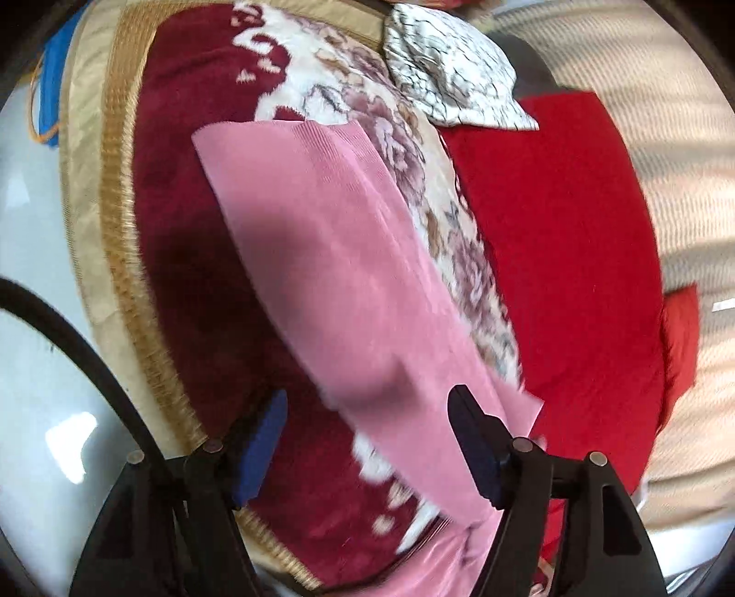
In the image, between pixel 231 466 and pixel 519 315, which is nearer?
pixel 231 466

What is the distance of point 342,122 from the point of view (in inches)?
7.09

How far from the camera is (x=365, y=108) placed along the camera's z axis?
211 mm

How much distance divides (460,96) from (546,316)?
0.44 metres

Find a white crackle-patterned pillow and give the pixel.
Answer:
(450, 78)

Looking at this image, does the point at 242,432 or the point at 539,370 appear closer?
the point at 242,432

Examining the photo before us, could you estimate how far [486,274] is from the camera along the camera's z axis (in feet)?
1.22

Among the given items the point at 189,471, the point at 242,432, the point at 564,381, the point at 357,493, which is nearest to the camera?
the point at 189,471

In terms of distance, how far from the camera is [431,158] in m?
0.32

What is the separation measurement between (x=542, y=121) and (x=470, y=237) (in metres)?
0.44

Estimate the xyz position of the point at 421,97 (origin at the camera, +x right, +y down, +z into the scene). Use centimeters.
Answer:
(8.8, -34.4, 33.9)

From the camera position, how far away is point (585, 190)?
0.44 metres

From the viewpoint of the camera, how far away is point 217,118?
115 mm

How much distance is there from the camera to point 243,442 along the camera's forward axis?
74mm

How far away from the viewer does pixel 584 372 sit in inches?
19.32

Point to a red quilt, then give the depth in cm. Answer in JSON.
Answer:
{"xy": [561, 257], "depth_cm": 46.5}

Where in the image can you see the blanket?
(184, 230)

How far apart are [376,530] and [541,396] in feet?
1.69

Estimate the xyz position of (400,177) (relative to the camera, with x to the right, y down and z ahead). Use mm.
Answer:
(31, -125, 230)

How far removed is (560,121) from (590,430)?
0.77 m
